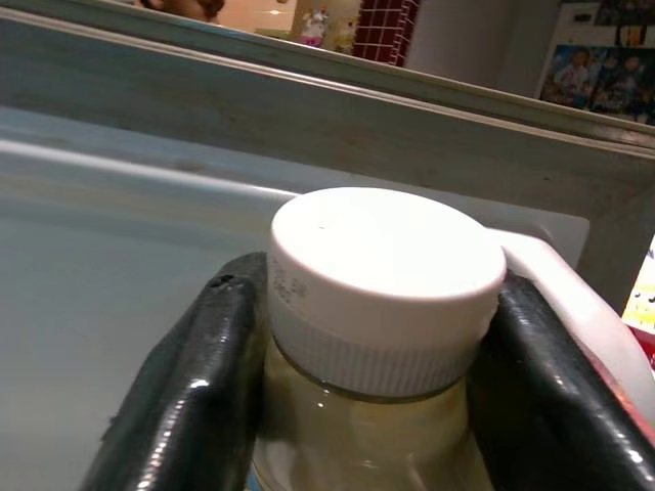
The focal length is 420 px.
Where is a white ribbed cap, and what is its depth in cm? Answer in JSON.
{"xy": [385, 278], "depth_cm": 5.8}
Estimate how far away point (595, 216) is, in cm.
16.7
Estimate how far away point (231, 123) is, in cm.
14.1
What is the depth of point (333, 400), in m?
0.06
